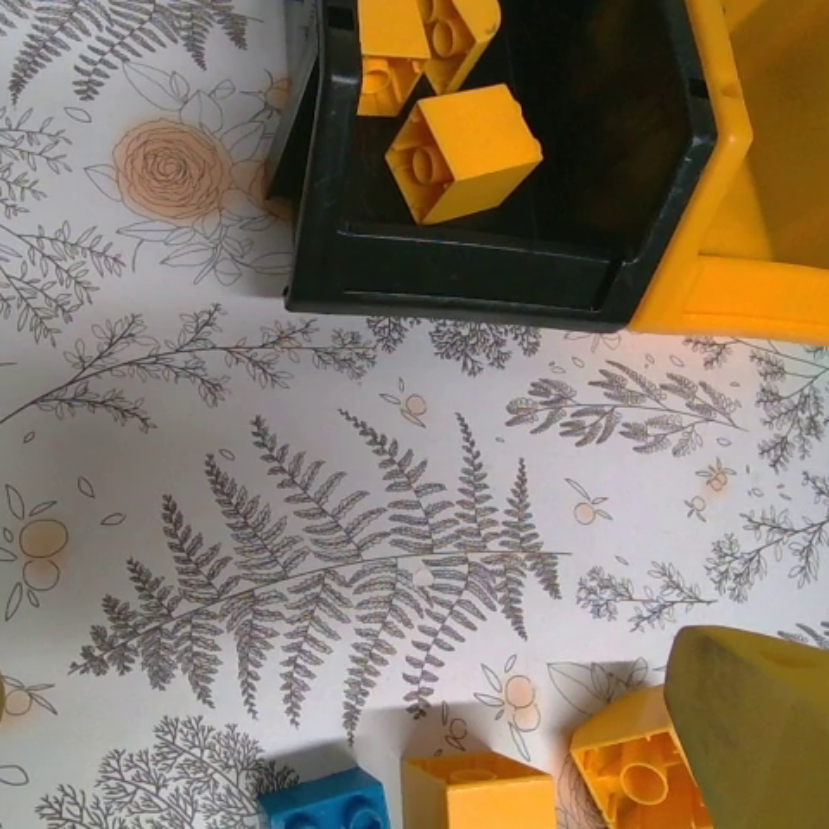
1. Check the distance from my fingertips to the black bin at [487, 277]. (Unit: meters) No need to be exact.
0.15
